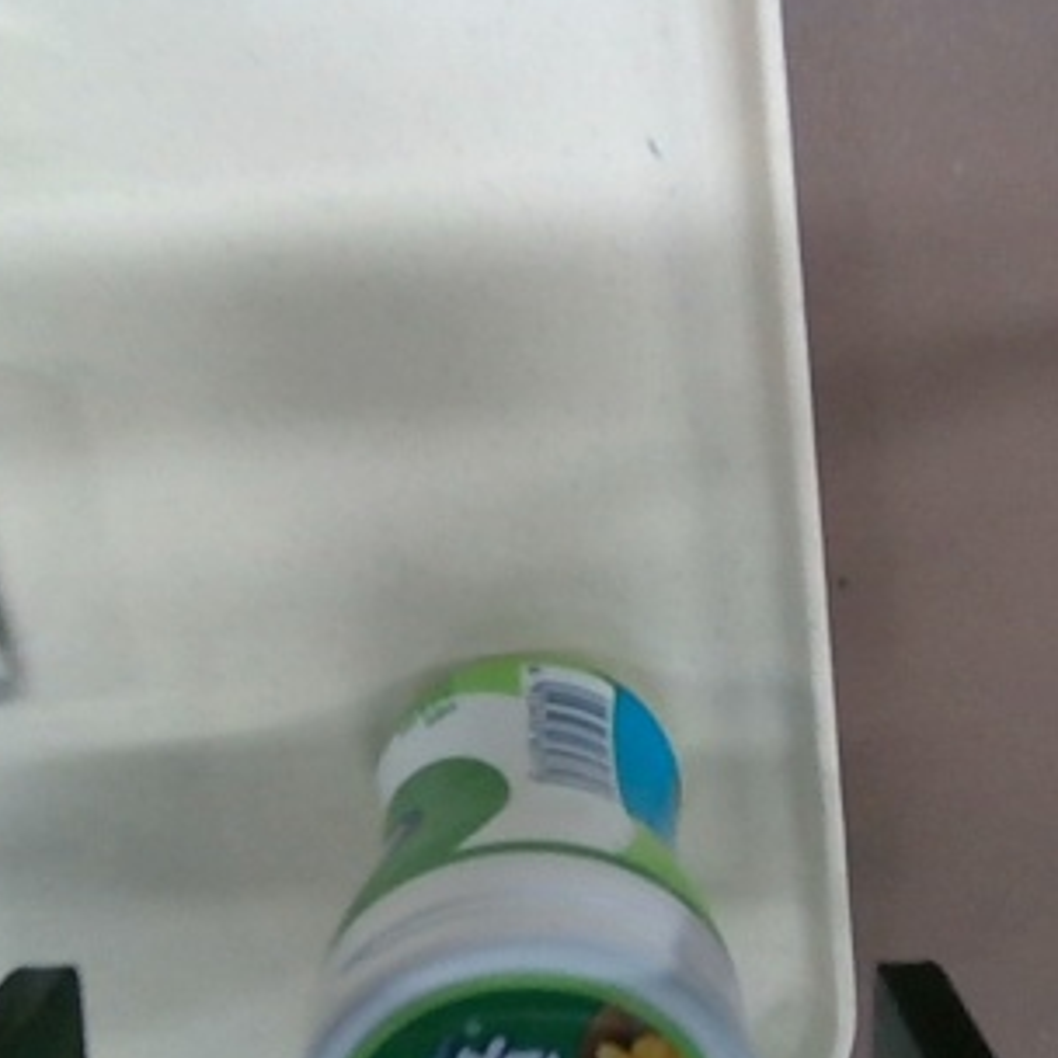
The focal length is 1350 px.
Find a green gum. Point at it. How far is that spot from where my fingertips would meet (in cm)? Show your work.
Where the fingertips would meet: at (491, 978), depth ≈ 15.5 cm
Green gum: at (530, 1017), depth ≈ 14.6 cm
Forward = object depth - fingertip depth = 14.6 - 15.5 = -0.9 cm
Right of the fingertips ≈ 0.5 cm
Down from the fingertips ≈ 0.1 cm
Total distance = √(forward² + right² + down²) = √((-0.9)² + 0.5² + 0.1²) = 1.0 cm
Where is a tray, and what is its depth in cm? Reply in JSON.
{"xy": [321, 203], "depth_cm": 20.1}
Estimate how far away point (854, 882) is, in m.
0.241
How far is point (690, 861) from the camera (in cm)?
23.5
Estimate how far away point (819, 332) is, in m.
0.211
